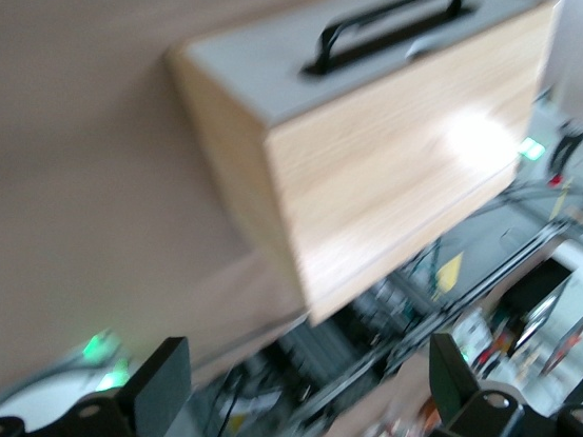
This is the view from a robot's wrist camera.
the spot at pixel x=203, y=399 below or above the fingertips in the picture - Below
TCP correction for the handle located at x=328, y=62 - Right: 0.1 inches, up: 6.1 inches
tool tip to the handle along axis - 8.3 inches
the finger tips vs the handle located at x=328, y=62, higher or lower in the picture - Lower
